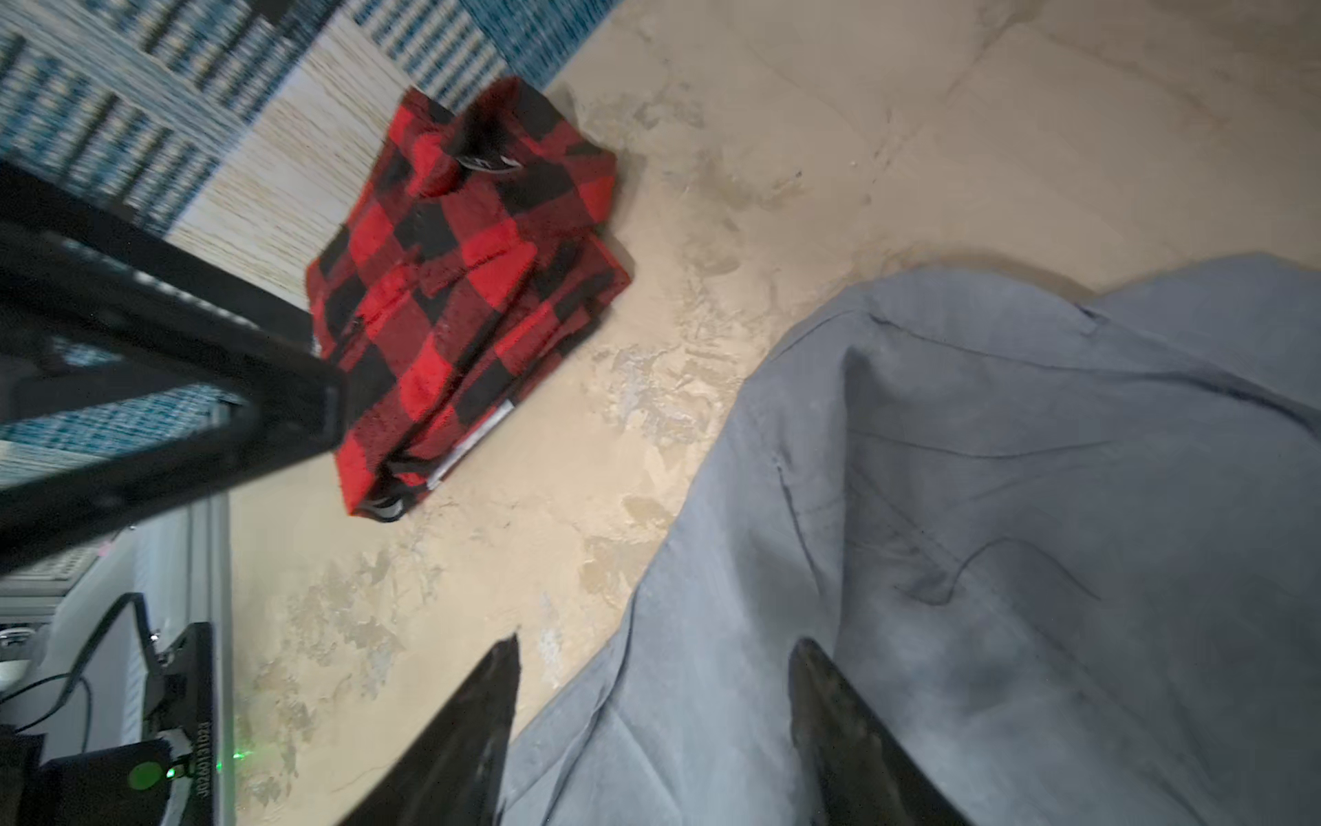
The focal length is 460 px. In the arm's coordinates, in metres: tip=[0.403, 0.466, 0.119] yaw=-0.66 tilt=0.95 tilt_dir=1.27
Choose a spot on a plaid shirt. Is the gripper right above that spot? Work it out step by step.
Plaid shirt: at (465, 277)
Where the gripper would land: (763, 646)
Offset right in the image ~ -0.135 m
Offset up in the image ~ 0.172 m
Image right, in the arm's axes = (cos(yaw), sin(yaw)) = (cos(-0.66), sin(-0.66)) = (0.790, -0.613)
Image up, in the arm's axes = (-sin(yaw), cos(yaw)) = (0.613, 0.790)
Move = offset right * image right + offset up * image up = -0.135 * (0.790, -0.613) + 0.172 * (0.613, 0.790) = (-0.001, 0.219) m
Target = tip + move = (0.403, 0.466) + (-0.001, 0.219) = (0.402, 0.685) m
Length of the move = sqrt((-0.001)**2 + 0.219**2) = 0.219 m
Lined up (within 0.02 m)? 0.219 >= 0.02, so no
